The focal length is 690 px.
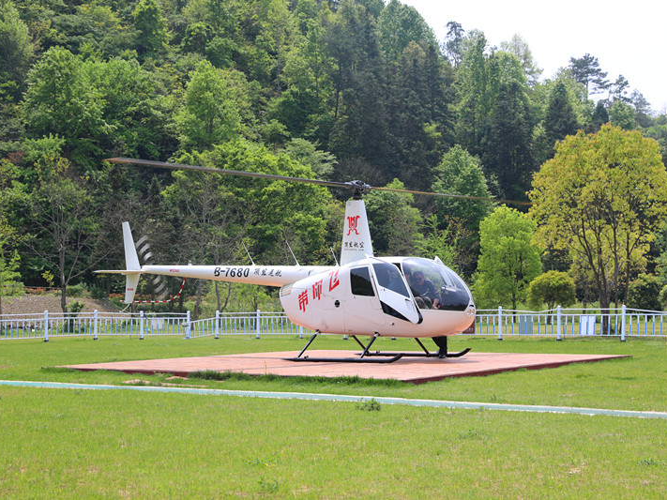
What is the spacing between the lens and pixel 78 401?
33.3 ft

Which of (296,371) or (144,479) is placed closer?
(144,479)

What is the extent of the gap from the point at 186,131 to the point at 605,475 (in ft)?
201

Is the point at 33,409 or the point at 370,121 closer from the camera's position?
the point at 33,409

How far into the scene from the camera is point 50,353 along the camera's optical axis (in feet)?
66.2

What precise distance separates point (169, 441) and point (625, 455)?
177 inches

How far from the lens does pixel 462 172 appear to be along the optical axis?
221 feet

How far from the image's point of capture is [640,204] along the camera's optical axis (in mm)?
29255

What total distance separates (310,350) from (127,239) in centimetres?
680

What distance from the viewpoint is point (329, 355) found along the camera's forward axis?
18.5m

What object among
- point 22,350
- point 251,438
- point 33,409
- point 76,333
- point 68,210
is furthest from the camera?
point 68,210

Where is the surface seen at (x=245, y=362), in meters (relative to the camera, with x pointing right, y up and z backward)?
(-2.08, -2.66, -16.24)

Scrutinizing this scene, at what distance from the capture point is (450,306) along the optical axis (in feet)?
50.0

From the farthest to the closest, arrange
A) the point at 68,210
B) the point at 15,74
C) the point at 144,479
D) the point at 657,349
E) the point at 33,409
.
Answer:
the point at 15,74
the point at 68,210
the point at 657,349
the point at 33,409
the point at 144,479

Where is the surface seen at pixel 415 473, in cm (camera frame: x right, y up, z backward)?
(69, -188, -576)

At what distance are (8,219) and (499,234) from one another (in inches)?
1327

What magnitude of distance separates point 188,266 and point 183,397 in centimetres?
1012

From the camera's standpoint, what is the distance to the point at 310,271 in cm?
1786

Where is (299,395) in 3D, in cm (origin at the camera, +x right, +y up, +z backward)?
(-54, -231, -1091)

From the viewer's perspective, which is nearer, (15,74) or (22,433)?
(22,433)

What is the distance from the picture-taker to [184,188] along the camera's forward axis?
52992 mm

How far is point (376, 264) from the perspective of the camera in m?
15.8

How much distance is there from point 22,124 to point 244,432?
2374 inches
